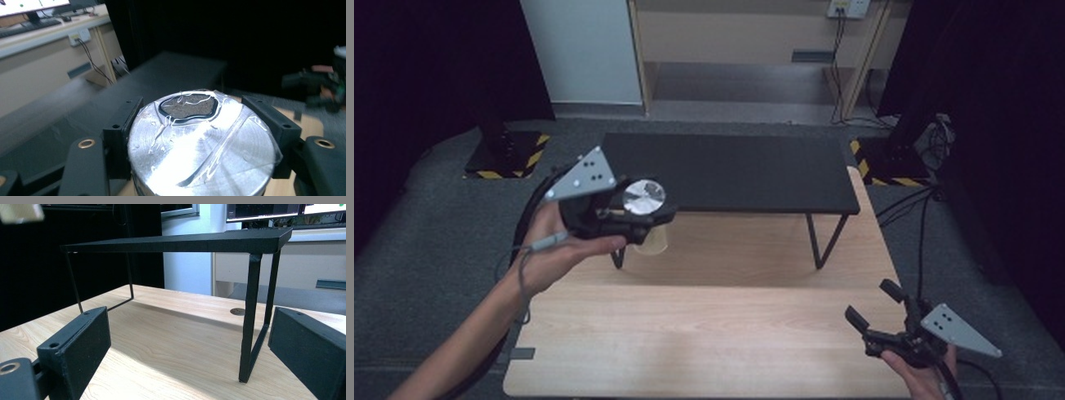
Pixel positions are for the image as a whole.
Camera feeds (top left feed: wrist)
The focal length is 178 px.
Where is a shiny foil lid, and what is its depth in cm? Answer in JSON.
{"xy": [197, 143], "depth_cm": 7.2}
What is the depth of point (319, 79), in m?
0.453
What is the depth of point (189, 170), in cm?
6.4
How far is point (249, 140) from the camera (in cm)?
7.4
